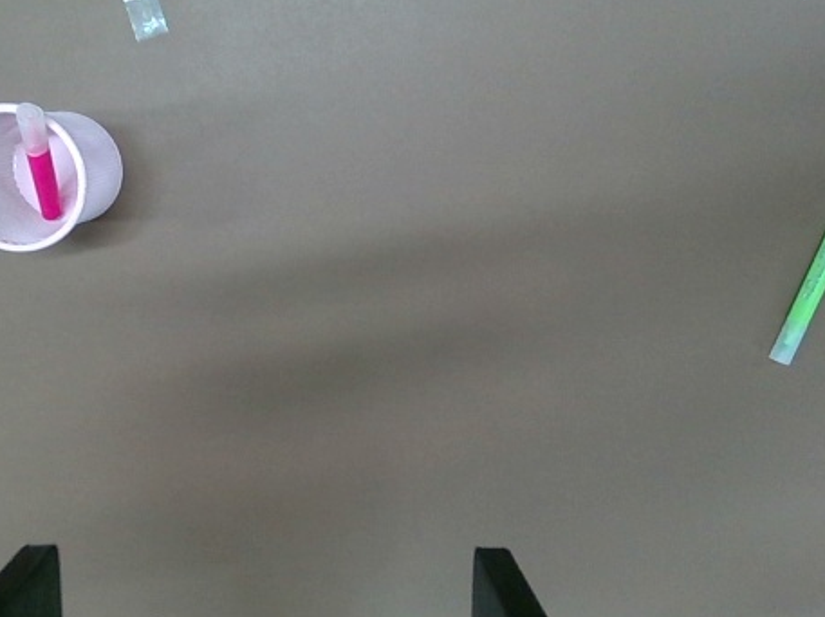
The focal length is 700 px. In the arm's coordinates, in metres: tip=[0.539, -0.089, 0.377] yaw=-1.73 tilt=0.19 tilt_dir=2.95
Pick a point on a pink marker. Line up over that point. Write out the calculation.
Pink marker: pixel (29, 116)
Going straight down, the gripper lands at: (303, 239)
Gap right in the picture ≈ -0.154 m
Gap up in the picture ≈ 0.097 m
Picture right, in the arm's axes = (cos(yaw), sin(yaw)) = (cos(-1.73), sin(-1.73)) = (-0.159, -0.987)
Picture up, in the arm's axes = (-sin(yaw), cos(yaw)) = (0.987, -0.159)
Move = gap right * picture right + gap up * picture up = -0.154 * (-0.159, -0.987) + 0.097 * (0.987, -0.159) = (0.120, 0.137) m
Target = tip + move = (0.539, -0.089) + (0.120, 0.137) = (0.659, 0.048) m
Length of the move = sqrt(0.120^2 + 0.137^2) = 0.182 m
Lined up to begin with (within 0.02 m)? 0.182 >= 0.02, so no
